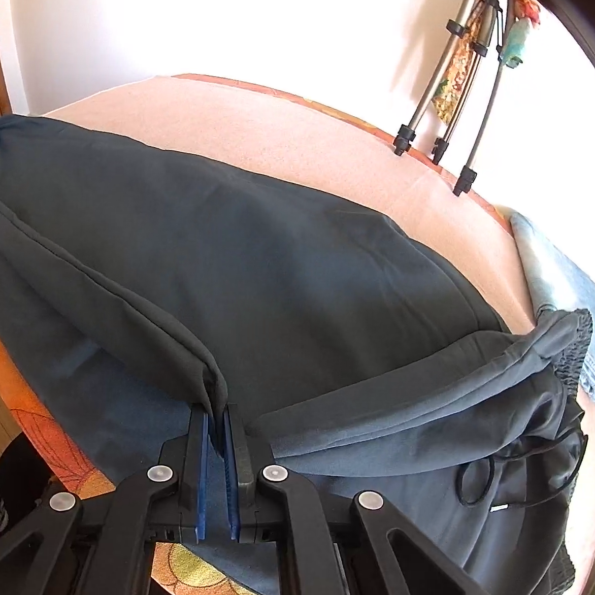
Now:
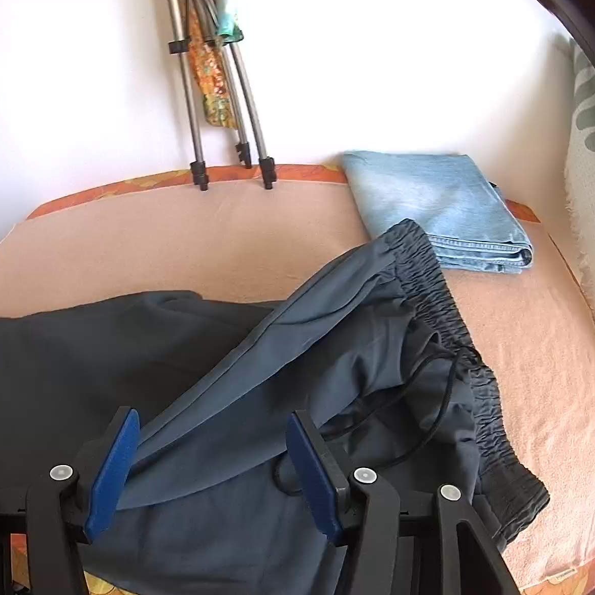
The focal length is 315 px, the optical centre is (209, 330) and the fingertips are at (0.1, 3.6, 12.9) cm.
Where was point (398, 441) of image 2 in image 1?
[528, 487]
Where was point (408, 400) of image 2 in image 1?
[545, 456]
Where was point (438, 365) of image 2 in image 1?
[572, 438]
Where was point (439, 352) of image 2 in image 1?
[577, 428]
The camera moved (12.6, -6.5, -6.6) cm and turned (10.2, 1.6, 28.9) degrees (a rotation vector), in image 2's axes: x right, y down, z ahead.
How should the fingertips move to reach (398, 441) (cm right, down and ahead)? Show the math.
Match in image 1: (528, 487)
Lens distortion: too large to triangulate
Depth ≈ 16.6 cm
Right of the camera ≈ 12.2 cm
Down from the camera ≈ 7.2 cm
From the fingertips = (right, down, depth) - fingertips = (12.2, 7.2, 16.6) - (0.1, 3.6, 12.9) = (12.1, 3.6, 3.7) cm
Between the fingers? no
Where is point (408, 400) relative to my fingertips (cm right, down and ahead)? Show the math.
Match in image 1: (545, 456)
Lens distortion: too large to triangulate
Depth ≈ 16.9 cm
Right of the camera ≈ 12.8 cm
Down from the camera ≈ 4.5 cm
From the fingertips = (right, down, depth) - fingertips = (12.8, 4.5, 16.9) - (0.1, 3.6, 12.9) = (12.7, 0.9, 4.0) cm
Between the fingers? no
